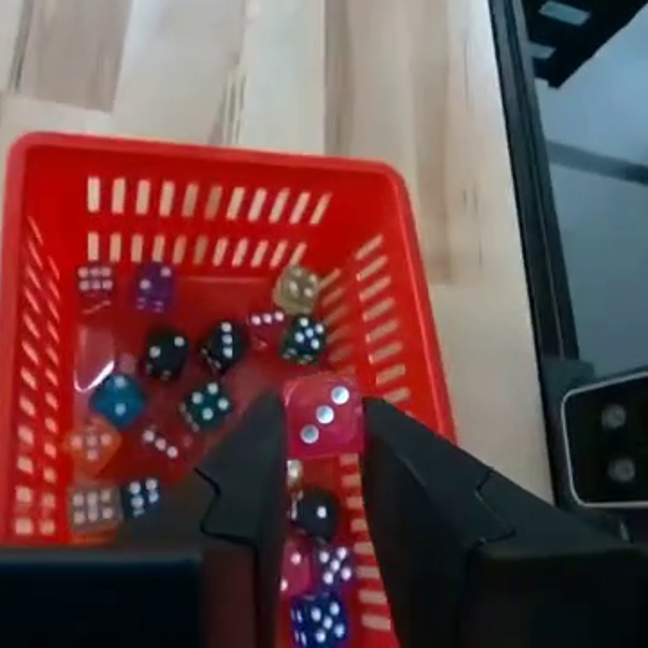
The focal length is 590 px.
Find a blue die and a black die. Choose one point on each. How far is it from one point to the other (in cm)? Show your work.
Blue die: at (119, 396), depth ≈ 17.8 cm
Black die: at (166, 344), depth ≈ 18.8 cm
Difference in the image plane ≈ 2.0 cm
Depth difference = 18.8 - 17.8 = 1.0 cm
Distance = √(difference in the image plane² + depth difference²) = √(2.0² + 1.0²) = 2.2 cm
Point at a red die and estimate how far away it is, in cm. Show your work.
Position in the image: (323, 396)
Opposite edges: (320, 374), (327, 457)
Size in the image = √((327 - 320)² + (457 - 374)²) = 83 px
True size ≈ 1.4 cm
Distance = focal length × true size / size in the image = 590 × 1.4 / 83 = 10.0 cm
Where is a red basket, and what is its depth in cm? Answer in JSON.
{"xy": [227, 213], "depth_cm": 18.6}
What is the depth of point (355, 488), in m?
0.189
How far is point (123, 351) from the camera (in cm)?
19.1
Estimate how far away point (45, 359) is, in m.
0.160
